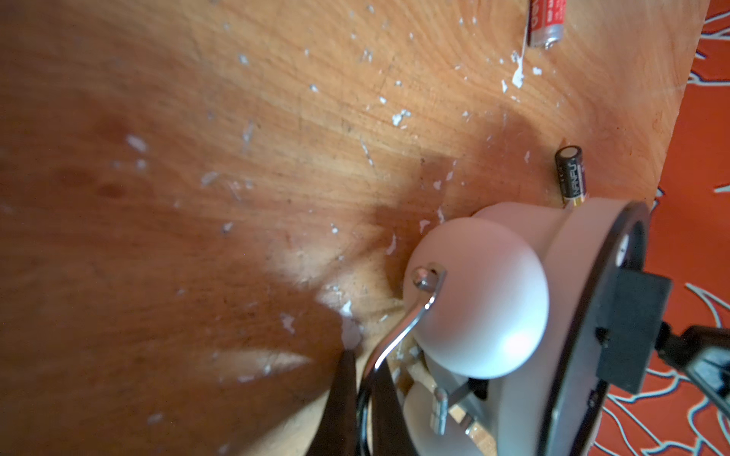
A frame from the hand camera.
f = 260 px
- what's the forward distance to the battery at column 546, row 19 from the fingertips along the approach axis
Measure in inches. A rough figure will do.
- 3 inches
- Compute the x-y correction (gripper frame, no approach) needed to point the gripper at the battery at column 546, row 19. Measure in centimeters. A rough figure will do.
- 8 centimeters right, then 11 centimeters up
